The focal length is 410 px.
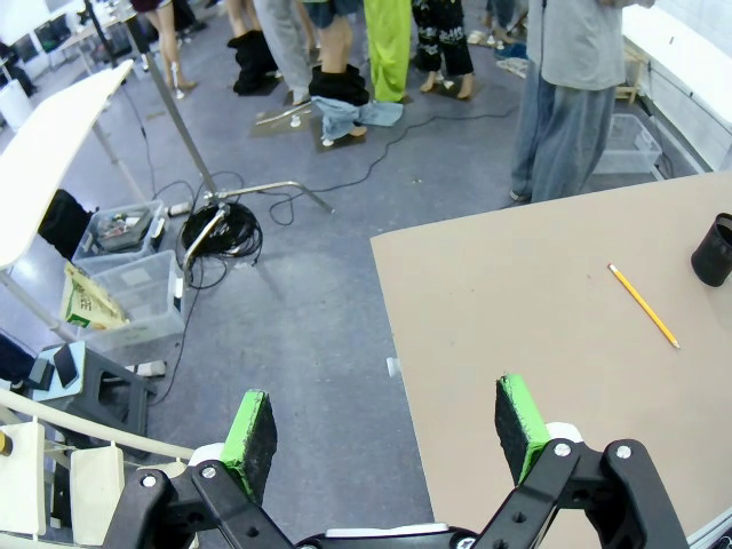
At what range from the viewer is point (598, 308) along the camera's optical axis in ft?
1.790

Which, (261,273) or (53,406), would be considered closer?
(53,406)

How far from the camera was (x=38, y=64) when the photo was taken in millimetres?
4451

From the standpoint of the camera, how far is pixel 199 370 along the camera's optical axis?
1.570m

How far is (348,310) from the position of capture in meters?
1.638

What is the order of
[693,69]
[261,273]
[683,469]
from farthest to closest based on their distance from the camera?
[261,273], [693,69], [683,469]

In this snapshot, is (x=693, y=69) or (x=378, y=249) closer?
(x=378, y=249)

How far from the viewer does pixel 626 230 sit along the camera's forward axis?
2.027ft

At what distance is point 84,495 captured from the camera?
0.889 meters

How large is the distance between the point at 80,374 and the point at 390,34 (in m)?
2.116

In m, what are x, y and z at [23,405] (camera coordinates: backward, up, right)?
(-0.733, -0.309, -0.840)

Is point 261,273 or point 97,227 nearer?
point 261,273

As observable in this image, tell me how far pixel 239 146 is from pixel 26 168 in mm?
1430

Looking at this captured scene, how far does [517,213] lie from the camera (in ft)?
2.183

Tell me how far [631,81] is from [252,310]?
8.529ft

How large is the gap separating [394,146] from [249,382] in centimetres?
142.9

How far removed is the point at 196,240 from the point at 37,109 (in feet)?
3.844

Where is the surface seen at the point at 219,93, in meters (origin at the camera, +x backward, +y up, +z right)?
(-2.902, 1.466, -1.152)

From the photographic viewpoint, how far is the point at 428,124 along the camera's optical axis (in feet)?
7.447

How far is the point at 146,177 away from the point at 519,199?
2.264 meters

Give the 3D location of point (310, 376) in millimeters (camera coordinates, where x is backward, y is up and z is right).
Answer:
(-1496, -360, -203)

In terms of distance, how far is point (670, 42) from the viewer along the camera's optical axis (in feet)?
3.491

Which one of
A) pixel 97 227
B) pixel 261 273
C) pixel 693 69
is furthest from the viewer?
pixel 97 227
